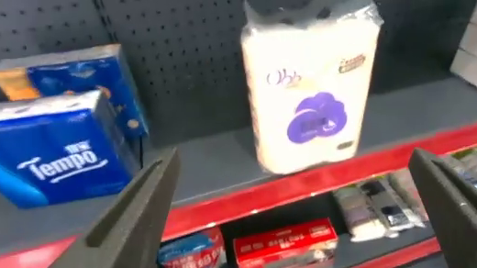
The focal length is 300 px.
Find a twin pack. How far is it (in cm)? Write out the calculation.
Pixel: (307, 92)
Edge pixels: (248, 87), (369, 87)
Apparent size = 369 - 248 = 121 px
Real size: about 15.7 cm
Depth = focal length * real size / apparent size = 300 * 15.7 / 121 = 38.9 cm
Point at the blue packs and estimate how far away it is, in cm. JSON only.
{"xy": [49, 165], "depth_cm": 37.3}
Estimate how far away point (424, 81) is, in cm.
61.2
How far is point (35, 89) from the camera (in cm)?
43.3
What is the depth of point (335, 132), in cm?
41.7
